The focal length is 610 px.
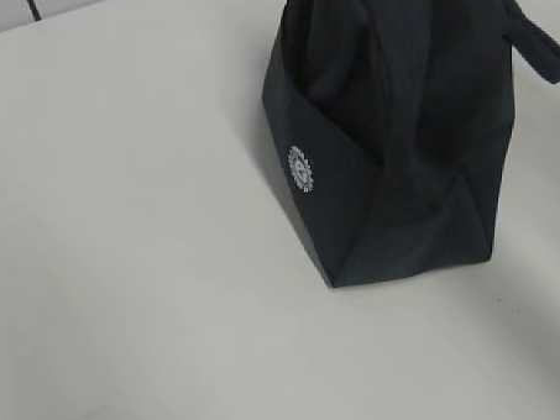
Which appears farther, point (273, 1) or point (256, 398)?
point (273, 1)

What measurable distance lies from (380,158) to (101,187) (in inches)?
9.33

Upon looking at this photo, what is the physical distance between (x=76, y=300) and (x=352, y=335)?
190 mm

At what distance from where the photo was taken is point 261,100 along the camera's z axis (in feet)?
1.751

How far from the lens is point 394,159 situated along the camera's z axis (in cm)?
34.0

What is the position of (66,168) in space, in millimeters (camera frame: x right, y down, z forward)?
(-171, -33, 489)

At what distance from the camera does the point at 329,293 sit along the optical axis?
0.421 metres

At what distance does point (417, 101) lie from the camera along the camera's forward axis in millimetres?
331

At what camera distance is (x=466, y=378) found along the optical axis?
0.384 m

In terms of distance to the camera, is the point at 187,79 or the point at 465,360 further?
the point at 187,79

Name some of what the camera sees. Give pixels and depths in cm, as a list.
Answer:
- small white logo (299, 168): 41.9 cm

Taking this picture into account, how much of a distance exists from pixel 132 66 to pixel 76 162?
12.0 centimetres

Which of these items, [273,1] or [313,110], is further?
[273,1]

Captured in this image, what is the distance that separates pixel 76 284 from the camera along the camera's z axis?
16.79 inches

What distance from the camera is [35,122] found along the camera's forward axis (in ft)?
1.705

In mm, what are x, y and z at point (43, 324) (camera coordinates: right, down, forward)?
(-157, 76, 409)

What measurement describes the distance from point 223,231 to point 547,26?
1.253 feet

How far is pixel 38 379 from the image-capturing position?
1.269 feet
